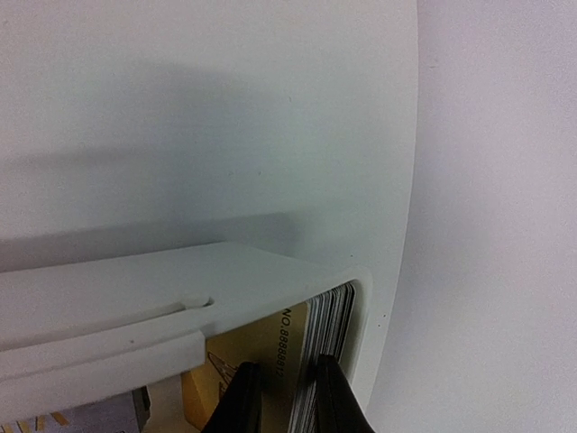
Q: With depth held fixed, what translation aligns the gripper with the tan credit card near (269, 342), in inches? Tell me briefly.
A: 0.1 inches left and 0.6 inches up.
